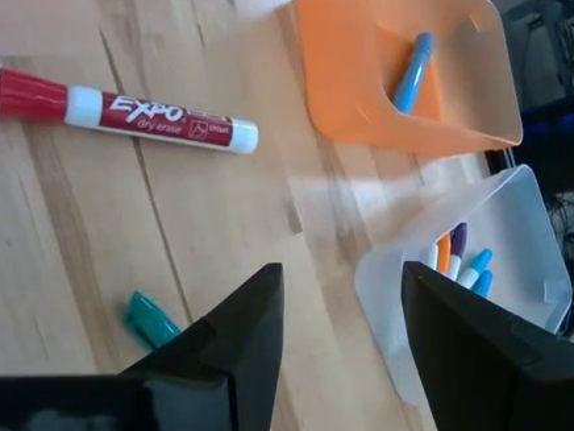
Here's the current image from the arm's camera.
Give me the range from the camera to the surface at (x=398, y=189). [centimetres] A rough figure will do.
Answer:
33 centimetres.
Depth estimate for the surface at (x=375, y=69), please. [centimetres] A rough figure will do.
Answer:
23 centimetres.
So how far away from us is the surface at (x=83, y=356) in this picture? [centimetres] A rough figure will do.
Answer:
18 centimetres.
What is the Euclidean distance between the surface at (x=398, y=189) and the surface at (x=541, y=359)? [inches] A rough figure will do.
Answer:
11 inches.
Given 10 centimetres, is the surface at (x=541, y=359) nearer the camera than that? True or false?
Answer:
True.
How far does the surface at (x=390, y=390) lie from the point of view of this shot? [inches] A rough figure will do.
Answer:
11 inches.
